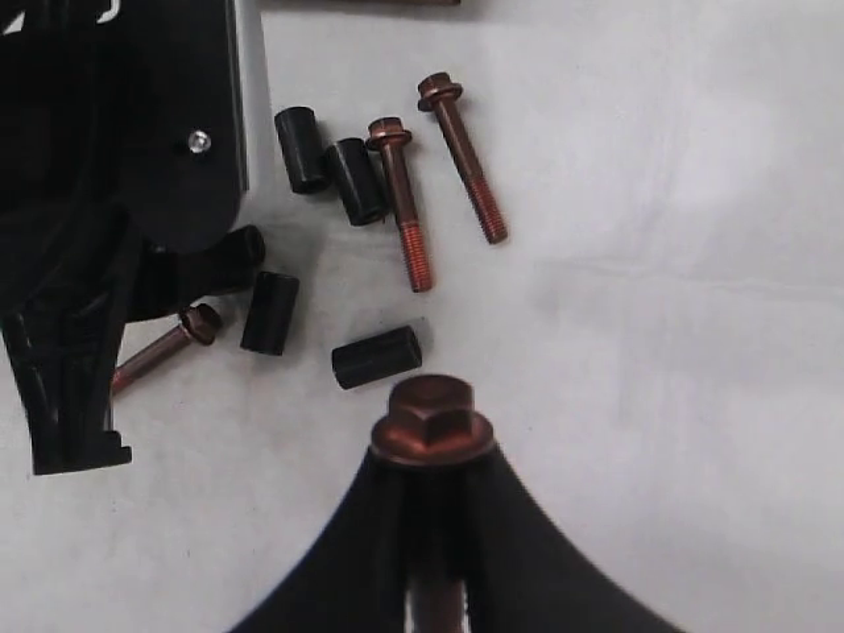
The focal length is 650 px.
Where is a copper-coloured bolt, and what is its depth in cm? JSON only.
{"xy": [441, 92], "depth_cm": 26.9}
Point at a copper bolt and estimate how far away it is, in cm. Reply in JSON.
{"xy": [388, 135], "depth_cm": 26.8}
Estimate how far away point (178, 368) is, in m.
0.29
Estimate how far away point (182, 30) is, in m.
0.14
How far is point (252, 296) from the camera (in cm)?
27.5
